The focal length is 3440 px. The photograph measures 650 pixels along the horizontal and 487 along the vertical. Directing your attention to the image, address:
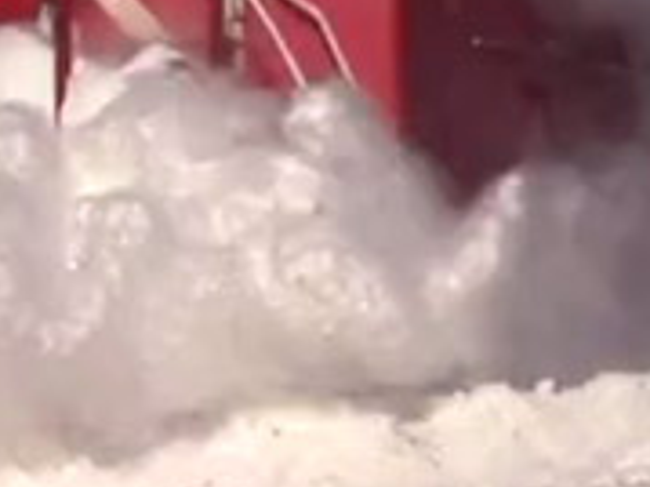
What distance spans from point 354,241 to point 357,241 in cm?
2

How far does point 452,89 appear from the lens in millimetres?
13414

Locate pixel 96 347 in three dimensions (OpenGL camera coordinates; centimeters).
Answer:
(-78, -35, -1177)

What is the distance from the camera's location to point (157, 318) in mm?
11793

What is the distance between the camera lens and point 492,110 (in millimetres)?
13662

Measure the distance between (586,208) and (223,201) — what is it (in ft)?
6.82

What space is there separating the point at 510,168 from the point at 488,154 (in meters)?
0.11

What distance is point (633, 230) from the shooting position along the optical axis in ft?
45.9

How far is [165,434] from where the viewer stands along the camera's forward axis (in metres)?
12.1

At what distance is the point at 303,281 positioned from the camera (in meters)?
11.8

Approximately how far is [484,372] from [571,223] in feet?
3.74

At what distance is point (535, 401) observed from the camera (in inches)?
476

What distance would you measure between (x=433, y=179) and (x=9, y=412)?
6.07 ft

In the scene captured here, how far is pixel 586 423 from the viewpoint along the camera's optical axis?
12.0 m

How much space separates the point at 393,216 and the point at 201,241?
29.0 inches

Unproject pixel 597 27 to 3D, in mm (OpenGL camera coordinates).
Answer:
(1150, 912, -14490)

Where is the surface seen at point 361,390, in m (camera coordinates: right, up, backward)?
(0.13, -0.51, -12.05)

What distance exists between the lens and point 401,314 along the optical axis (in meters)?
11.9
